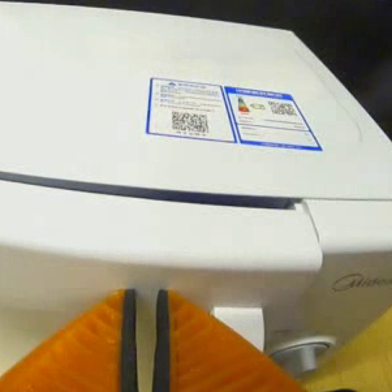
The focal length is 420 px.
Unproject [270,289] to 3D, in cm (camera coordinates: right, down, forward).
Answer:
(2.7, 4.0, 14.9)

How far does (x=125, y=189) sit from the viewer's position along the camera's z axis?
0.15 metres

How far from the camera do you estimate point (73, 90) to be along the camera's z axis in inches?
7.54

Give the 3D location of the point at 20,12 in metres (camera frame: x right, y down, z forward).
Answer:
(-0.137, -0.160, 0.274)

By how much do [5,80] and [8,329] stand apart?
0.14 metres

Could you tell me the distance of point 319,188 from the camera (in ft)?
0.54

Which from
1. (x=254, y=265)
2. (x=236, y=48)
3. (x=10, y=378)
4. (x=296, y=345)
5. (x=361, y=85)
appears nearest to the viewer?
(x=10, y=378)

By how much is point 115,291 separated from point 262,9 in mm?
481

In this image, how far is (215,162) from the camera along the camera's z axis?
16.8 centimetres

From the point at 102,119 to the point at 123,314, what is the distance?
0.10m

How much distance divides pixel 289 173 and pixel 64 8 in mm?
249

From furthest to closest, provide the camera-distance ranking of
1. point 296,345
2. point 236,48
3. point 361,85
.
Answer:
point 361,85
point 236,48
point 296,345

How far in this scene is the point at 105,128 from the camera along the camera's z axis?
172 mm

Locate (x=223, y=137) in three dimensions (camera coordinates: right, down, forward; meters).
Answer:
(0.012, -0.029, 0.182)

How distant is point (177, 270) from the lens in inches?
5.31

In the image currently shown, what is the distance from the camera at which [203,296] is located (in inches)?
5.82

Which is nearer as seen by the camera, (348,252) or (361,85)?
(348,252)

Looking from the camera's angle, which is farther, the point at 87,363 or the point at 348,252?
the point at 348,252

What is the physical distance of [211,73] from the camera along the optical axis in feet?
0.76

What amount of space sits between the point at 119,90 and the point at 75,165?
69 millimetres

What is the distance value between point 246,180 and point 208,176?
0.01 meters

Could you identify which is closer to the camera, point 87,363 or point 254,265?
point 87,363

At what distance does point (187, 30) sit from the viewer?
0.29m
